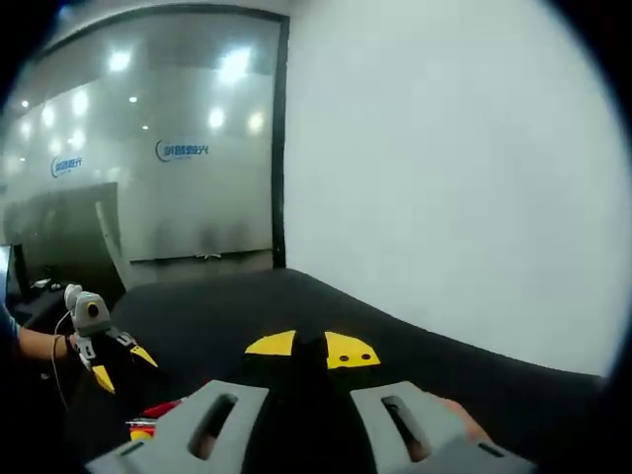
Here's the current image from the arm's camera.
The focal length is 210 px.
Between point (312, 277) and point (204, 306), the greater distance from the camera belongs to point (312, 277).
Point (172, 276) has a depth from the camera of 74.2 centimetres.
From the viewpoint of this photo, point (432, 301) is 36.6 centimetres away.
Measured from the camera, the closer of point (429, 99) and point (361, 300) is point (429, 99).
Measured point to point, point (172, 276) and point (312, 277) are 60.8 centimetres apart.
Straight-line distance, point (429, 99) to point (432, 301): 42.5 centimetres.
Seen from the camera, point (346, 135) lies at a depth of 55.1 centimetres.
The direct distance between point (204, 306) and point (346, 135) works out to 61.9 centimetres.
